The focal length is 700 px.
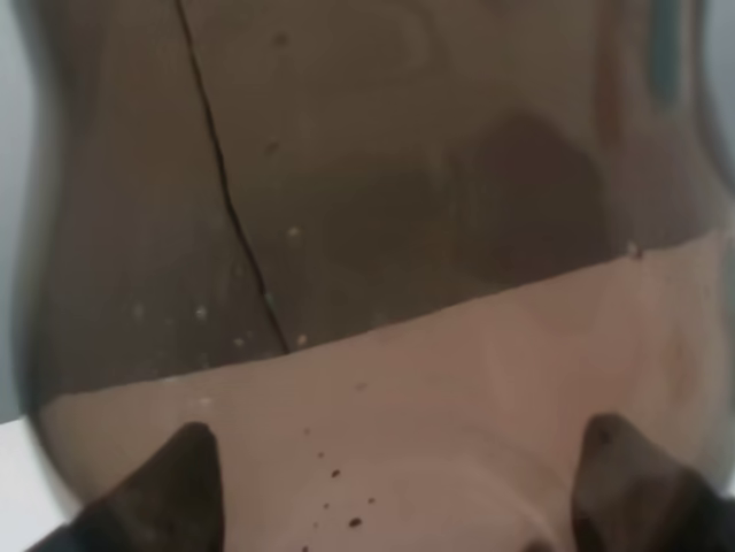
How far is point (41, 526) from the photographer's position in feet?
0.811

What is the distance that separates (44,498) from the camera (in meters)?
0.260
